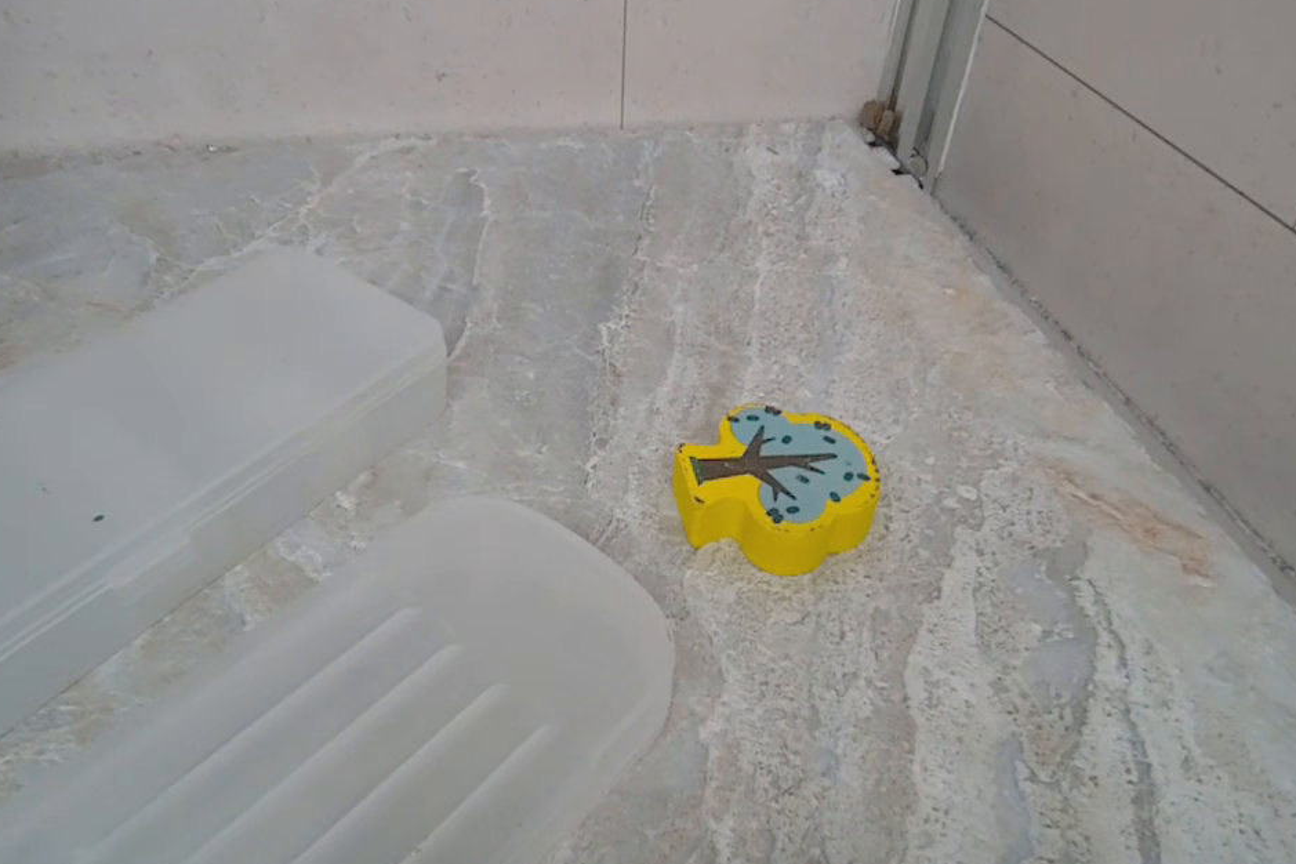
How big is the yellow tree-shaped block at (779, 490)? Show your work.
True size: about 5.6 cm
Opposite edges: (675, 470), (875, 510)
Apparent size = sqrt((875 - 675)^2 + (510 - 470)^2) = 204 px
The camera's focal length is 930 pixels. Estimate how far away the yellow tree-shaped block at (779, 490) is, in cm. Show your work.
Distance from the camera = focal length * true size / apparent size = 930 * 5.6 / 204 = 25.5 cm
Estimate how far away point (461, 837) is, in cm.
18.9
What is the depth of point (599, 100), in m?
0.477
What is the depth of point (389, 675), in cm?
21.4
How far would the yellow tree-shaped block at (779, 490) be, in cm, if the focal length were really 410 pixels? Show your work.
Distance from the camera = focal length * true size / apparent size = 410 * 5.6 / 204 = 11.3 cm
